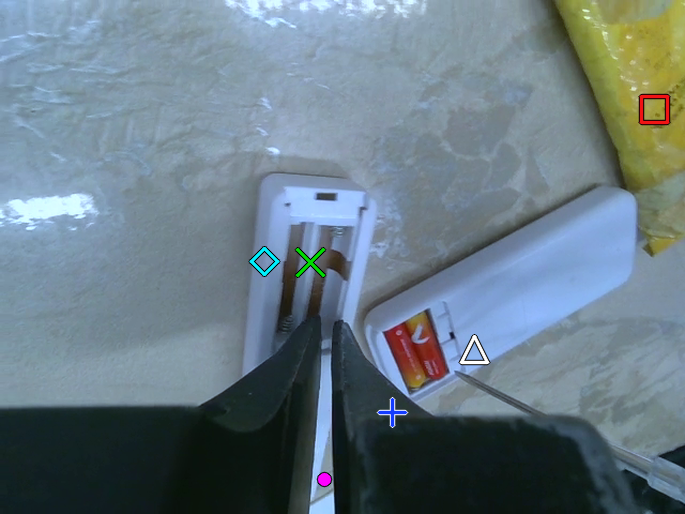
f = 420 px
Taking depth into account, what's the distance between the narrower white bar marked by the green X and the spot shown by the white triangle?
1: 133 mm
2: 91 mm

2

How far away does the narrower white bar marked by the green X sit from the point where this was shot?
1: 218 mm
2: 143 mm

2

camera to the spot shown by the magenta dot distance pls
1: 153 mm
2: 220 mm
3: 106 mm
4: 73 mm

2

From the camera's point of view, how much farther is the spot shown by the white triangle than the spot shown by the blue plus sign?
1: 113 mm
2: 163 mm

1

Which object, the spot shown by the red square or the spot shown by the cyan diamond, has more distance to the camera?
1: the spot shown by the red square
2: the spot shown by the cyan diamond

1

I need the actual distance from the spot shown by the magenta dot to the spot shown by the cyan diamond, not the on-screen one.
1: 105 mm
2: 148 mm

2

